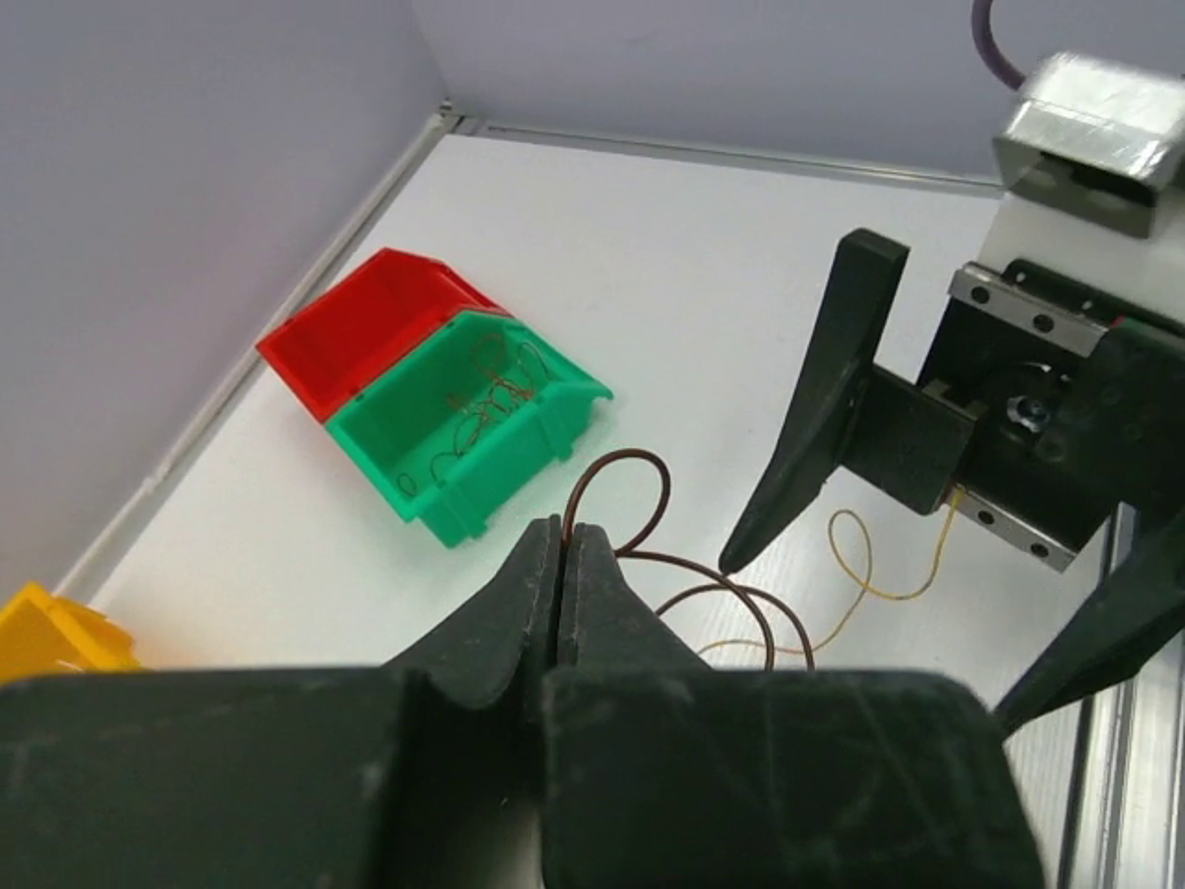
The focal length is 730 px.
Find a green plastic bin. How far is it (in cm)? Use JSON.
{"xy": [484, 402], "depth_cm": 60.7}
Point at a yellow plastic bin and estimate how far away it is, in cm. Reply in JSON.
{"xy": [50, 634], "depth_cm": 53.0}
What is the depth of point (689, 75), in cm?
71.9
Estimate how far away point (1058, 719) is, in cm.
41.3
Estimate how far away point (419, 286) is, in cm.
65.6
